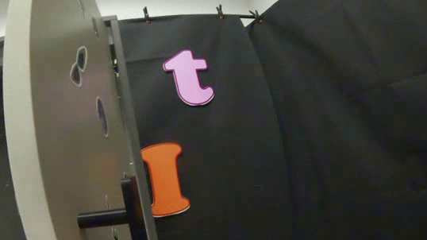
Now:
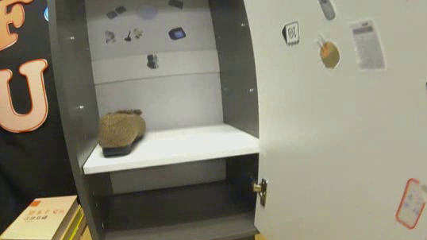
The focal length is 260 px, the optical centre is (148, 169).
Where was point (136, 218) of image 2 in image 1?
out of view
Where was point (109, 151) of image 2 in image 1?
out of view
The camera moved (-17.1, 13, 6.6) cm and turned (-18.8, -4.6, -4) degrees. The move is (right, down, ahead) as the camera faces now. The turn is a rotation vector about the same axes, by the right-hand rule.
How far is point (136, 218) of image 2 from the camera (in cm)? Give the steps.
Same point in image 1: out of view, so can't triangulate
Depth by eye ≈ 58.8 cm
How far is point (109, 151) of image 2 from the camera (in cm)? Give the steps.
Same point in image 1: out of view, so can't triangulate
Depth by eye ≈ 46.6 cm
